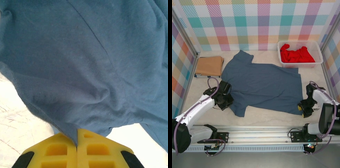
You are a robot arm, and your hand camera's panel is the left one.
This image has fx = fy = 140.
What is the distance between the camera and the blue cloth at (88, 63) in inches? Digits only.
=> 6.0
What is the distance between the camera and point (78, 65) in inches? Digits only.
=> 5.9
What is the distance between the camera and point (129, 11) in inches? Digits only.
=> 5.6
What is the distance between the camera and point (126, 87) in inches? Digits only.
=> 7.1
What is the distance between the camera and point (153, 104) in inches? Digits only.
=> 8.0
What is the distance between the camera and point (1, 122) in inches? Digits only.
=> 5.8
